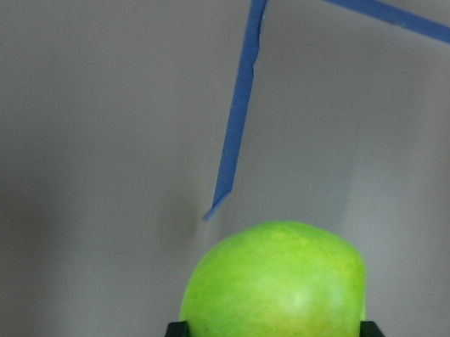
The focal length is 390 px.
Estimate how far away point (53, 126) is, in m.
0.193
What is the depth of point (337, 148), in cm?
24.8
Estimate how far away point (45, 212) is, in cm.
20.1
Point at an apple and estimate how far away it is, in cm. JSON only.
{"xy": [272, 306], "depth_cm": 13.9}
